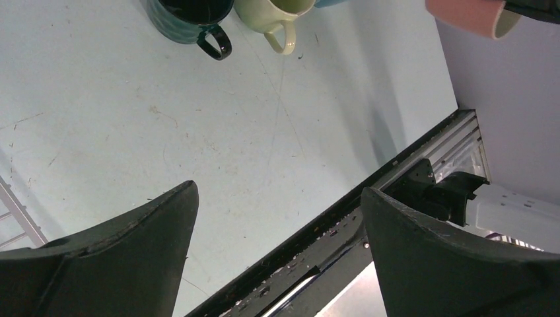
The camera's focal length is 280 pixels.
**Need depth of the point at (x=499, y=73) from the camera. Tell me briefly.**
The point at (x=499, y=73) appears at a camera distance of 60.7 cm.

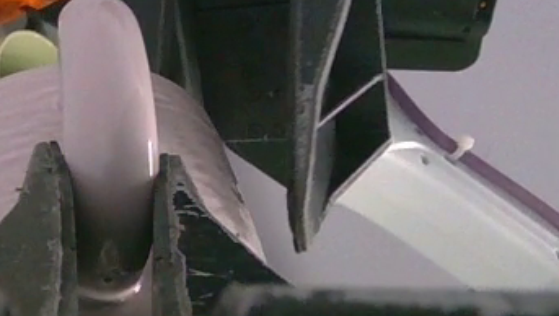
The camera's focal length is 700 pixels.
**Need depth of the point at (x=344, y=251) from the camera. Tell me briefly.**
The point at (x=344, y=251) appears at a camera distance of 94.6 cm.

